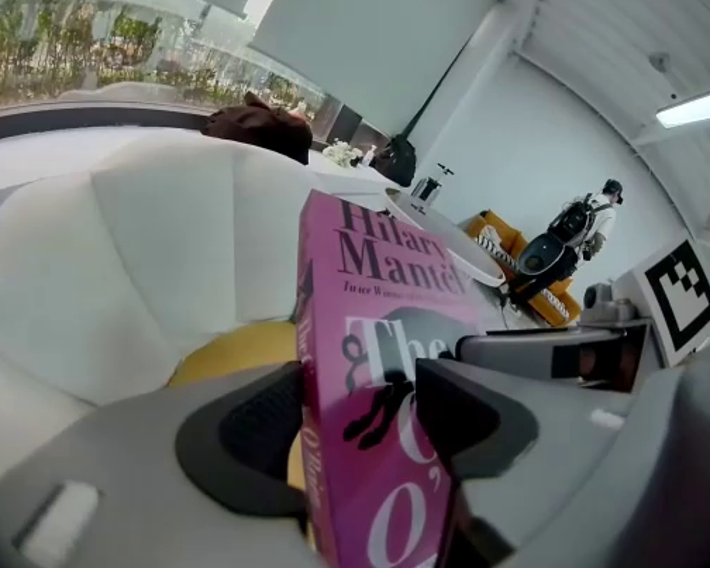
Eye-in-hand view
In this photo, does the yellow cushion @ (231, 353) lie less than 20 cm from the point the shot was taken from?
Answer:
No
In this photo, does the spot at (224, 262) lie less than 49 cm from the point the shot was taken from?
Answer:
Yes
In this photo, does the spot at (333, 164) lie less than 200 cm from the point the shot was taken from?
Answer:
Yes
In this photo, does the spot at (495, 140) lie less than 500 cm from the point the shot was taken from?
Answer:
Yes
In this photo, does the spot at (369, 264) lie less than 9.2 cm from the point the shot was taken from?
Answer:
No
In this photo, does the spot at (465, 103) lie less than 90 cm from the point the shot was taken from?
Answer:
No
